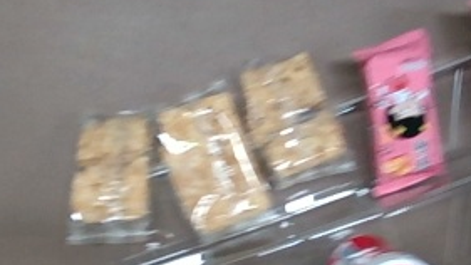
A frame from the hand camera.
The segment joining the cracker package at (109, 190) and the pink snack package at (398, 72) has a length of 9.7 inches.
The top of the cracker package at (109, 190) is 2.3 inches above the tabletop.
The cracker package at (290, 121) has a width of 2.7 inches.
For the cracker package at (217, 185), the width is 2.6 inches.
